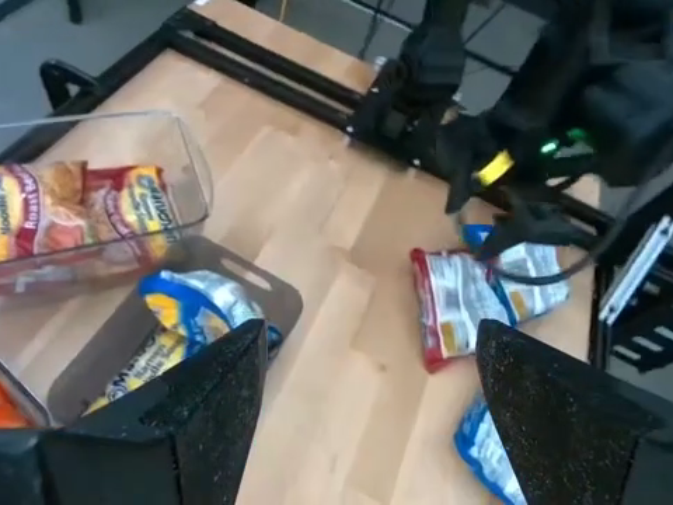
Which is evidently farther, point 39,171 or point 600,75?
point 39,171

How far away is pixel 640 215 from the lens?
0.61 meters

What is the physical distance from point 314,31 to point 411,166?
5.882 ft

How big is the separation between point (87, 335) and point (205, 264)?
134mm

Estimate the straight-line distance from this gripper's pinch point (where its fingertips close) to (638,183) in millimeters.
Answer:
340

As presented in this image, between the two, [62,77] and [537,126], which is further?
[62,77]

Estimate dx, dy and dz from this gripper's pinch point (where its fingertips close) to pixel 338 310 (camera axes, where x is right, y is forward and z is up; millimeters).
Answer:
(-6, 415, -47)

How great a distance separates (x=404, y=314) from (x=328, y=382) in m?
0.13

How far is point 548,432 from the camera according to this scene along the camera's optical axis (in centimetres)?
7.7

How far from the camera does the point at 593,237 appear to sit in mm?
672

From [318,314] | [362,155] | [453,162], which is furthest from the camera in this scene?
[362,155]

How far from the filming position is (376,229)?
602mm

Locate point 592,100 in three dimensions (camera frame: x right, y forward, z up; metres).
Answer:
(0.192, 0.344, 0.115)

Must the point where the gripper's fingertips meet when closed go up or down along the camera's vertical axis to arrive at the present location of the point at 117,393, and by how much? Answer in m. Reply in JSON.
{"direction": "down", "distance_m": 0.101}

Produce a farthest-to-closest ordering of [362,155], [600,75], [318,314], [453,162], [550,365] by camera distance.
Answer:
[362,155] > [318,314] > [453,162] > [600,75] > [550,365]

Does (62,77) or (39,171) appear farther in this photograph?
(62,77)

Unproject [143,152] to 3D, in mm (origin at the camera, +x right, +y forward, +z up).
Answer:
(-225, 524, 117)

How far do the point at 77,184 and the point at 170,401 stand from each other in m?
0.45

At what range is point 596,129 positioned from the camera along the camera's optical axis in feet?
1.13

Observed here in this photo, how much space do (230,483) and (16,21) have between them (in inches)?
92.97

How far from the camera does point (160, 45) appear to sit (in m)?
0.67

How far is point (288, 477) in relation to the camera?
0.42 meters

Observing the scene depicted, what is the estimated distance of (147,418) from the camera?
5.9 cm

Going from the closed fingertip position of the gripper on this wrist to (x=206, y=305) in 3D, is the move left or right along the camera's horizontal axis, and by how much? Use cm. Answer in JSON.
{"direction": "left", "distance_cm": 11.6}

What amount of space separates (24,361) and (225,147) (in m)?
0.34

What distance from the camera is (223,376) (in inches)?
2.92

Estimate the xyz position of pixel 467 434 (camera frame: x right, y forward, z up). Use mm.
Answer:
(132, 456, -183)
